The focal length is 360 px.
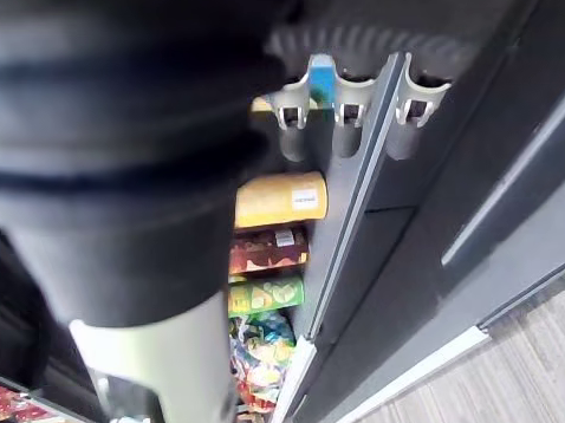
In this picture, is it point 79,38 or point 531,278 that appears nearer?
point 79,38

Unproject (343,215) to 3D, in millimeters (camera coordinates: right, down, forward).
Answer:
(73, 5, 426)

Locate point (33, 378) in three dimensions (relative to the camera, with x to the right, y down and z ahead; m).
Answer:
(-0.402, 0.271, 0.577)

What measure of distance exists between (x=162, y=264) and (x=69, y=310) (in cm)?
2.2

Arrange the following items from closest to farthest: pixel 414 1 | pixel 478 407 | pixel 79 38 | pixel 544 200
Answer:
pixel 79 38 < pixel 414 1 < pixel 544 200 < pixel 478 407

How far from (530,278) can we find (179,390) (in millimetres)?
666

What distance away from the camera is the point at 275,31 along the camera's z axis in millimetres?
62

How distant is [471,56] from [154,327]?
3.63 inches

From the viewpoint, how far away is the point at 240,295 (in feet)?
2.21

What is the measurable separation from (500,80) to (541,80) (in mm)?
75

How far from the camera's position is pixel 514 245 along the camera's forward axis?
602mm

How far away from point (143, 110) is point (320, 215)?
0.43 metres

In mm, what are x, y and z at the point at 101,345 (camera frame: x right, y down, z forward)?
(-36, 27, 71)

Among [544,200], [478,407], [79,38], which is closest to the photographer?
[79,38]

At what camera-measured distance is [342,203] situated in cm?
42.5

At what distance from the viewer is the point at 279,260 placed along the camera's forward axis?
0.58 m

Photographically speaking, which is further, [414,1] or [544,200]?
[544,200]

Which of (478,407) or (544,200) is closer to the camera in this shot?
(544,200)

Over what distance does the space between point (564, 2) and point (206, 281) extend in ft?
2.09

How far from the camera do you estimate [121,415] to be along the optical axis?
79mm

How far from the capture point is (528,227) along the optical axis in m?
0.57

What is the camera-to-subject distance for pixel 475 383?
925 millimetres

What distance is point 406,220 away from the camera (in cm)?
87.2
